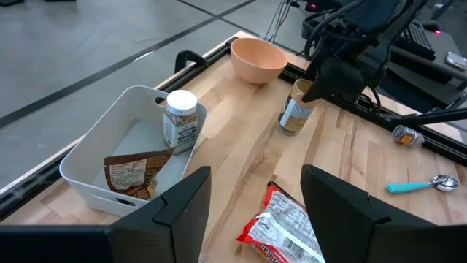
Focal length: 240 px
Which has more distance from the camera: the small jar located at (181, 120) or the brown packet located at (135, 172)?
the small jar
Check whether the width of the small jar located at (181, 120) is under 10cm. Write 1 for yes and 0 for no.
1
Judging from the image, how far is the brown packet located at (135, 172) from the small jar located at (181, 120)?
10.6cm
